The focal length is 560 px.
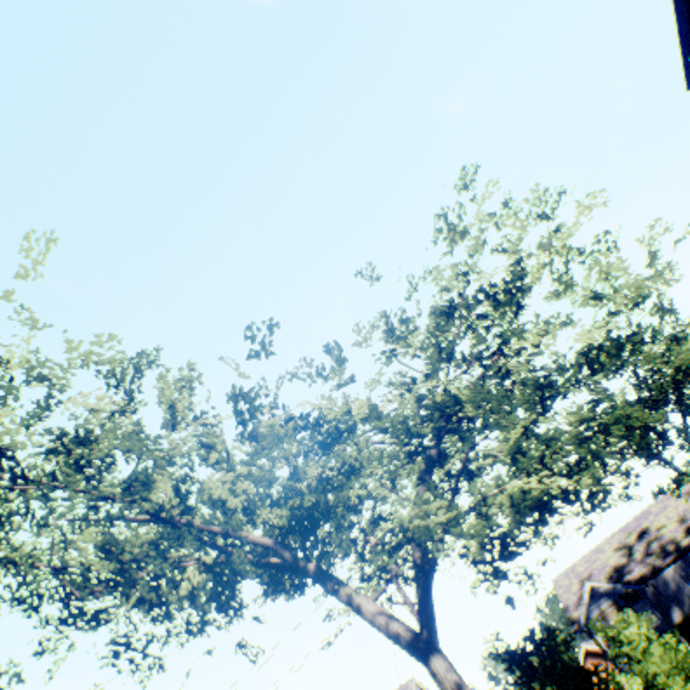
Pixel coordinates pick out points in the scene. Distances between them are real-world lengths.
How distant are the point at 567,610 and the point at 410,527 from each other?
39.6m

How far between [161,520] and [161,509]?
62 centimetres

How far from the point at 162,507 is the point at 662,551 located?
39.4 metres

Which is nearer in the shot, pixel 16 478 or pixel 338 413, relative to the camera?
pixel 16 478

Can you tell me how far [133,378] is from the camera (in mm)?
9273

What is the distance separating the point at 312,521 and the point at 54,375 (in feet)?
24.4

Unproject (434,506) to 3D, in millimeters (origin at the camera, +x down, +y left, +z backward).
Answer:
(2593, -1364, -8723)

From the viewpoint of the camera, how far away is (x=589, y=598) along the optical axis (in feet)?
126

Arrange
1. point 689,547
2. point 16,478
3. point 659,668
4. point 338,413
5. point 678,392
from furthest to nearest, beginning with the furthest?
point 689,547, point 678,392, point 659,668, point 338,413, point 16,478

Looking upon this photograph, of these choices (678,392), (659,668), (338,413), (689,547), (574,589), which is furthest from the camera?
(574,589)

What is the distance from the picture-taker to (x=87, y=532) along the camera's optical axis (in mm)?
7670

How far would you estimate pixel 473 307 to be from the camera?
12.2 meters

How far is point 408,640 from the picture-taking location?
9151 millimetres

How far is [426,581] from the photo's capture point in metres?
9.62

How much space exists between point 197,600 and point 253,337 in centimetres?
494

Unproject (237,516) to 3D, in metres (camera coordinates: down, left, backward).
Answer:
(4.09, 2.58, -12.60)

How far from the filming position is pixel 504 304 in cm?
1260

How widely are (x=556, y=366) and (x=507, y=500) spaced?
3082mm

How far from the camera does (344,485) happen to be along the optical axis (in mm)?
13554

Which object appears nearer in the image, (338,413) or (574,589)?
(338,413)

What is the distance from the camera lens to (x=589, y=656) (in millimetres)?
53570

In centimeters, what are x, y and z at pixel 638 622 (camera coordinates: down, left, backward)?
(1158, -1195, -2293)
